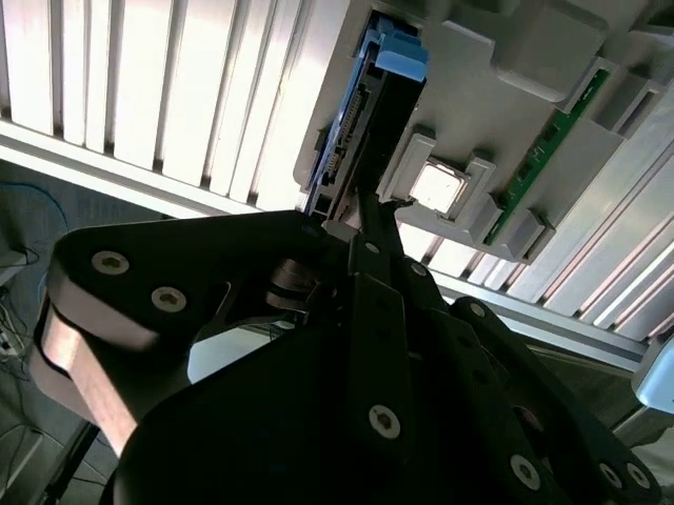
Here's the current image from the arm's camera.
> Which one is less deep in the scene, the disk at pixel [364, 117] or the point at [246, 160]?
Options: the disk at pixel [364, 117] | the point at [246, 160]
the disk at pixel [364, 117]
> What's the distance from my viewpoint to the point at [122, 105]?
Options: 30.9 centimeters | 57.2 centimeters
30.9 centimeters
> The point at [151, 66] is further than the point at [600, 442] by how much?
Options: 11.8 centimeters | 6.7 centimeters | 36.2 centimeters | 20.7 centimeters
20.7 centimeters
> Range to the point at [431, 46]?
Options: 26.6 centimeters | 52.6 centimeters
26.6 centimeters
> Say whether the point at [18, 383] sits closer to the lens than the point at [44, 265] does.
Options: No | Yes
No
